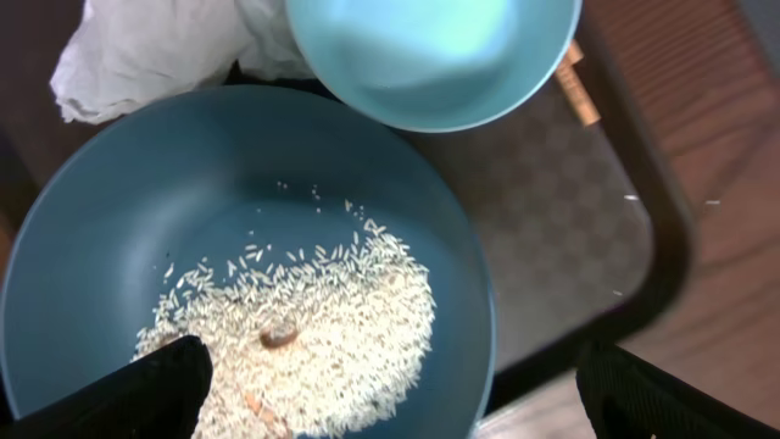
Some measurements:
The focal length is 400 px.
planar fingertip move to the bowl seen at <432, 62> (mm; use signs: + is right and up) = [20, 56]
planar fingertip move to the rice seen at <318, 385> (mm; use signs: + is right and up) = [-38, -95]
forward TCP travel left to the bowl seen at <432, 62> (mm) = 149
